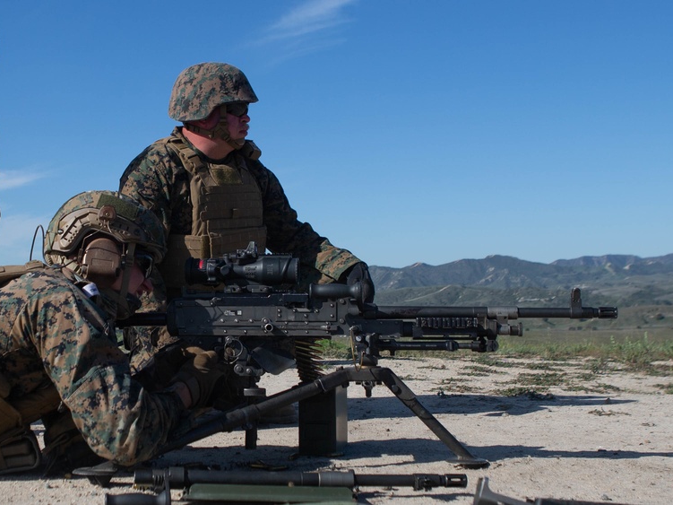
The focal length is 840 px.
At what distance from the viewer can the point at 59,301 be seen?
12.1ft

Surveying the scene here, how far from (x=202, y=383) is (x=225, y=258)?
931mm

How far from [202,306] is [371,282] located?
3.57 feet

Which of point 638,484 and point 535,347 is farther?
point 535,347

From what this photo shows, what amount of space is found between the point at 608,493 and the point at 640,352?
21.3 feet

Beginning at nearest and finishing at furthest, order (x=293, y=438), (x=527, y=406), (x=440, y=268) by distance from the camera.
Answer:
(x=293, y=438) < (x=527, y=406) < (x=440, y=268)

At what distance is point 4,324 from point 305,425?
5.98 ft

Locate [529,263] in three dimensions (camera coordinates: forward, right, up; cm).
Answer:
(3761, 866, -48)

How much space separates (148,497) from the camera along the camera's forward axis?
3.44 m

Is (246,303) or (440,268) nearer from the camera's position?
(246,303)

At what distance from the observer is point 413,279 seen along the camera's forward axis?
3579cm

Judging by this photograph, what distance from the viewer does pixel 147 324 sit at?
496 cm

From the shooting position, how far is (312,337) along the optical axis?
16.3 feet

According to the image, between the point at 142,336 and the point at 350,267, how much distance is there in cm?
158

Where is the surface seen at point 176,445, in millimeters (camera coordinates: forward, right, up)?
(4059, -776, -933)

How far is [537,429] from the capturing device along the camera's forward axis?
5.77 m

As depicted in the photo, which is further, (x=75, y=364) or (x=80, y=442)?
(x=80, y=442)

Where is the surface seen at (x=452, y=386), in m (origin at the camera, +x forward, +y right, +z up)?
(7.99, 1.11, -1.27)

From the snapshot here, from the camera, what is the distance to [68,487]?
400 cm

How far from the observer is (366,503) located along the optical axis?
368 cm

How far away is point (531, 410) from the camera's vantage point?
6.59 metres

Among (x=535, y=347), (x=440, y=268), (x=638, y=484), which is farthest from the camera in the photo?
(x=440, y=268)

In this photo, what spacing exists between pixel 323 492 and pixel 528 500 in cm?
86
